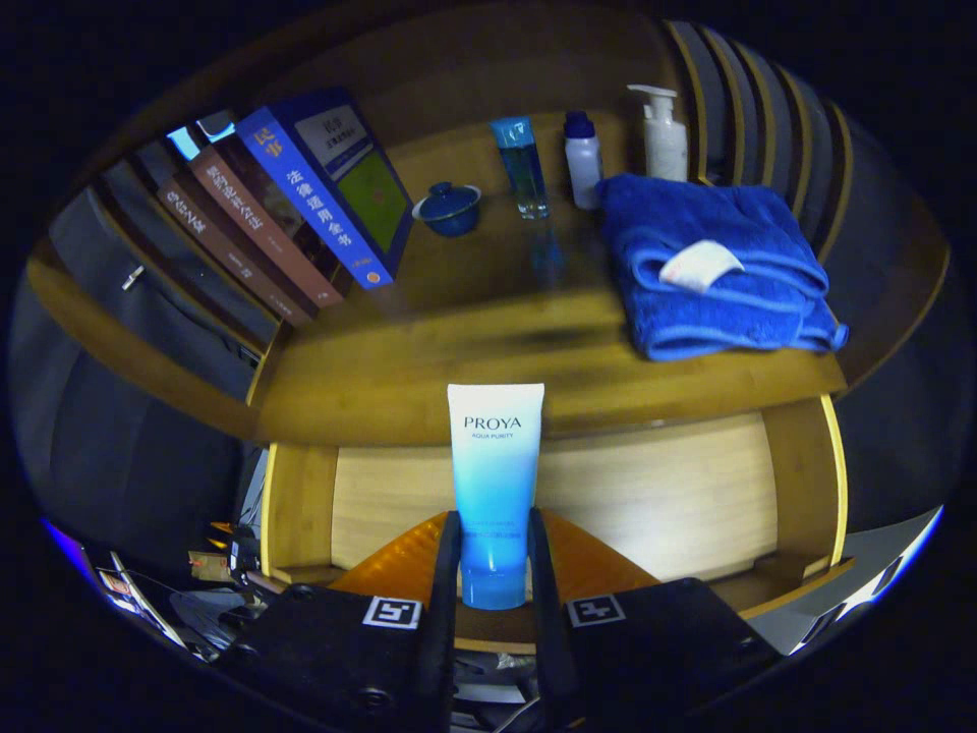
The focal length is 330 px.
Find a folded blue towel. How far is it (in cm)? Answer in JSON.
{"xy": [712, 270], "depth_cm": 14.8}
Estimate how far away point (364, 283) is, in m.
0.321
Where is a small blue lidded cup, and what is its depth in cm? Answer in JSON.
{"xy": [447, 210], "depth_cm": 28.7}
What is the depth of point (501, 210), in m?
0.343
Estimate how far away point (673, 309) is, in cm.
17.3
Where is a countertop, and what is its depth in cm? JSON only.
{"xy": [469, 356], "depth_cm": 25.2}
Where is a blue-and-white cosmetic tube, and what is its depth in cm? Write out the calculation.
Pixel: (493, 480)
Edges: (455, 498), (535, 497)
Size in the image = √((535 − 455)² + (498 − 497)²) = 80 px
Actual size ≈ 3.6 cm
Depth = focal length × actual size / size in the image = 330 × 3.6 / 80 = 14.8 cm
